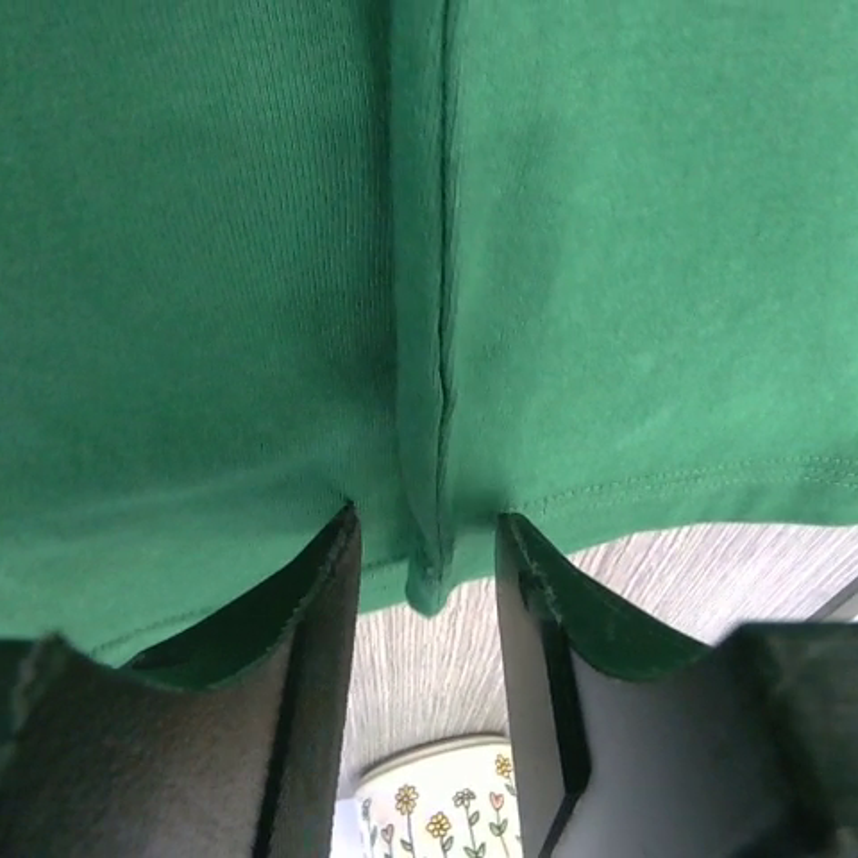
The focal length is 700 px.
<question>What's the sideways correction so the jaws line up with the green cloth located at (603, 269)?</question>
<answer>Right: 2.6cm</answer>
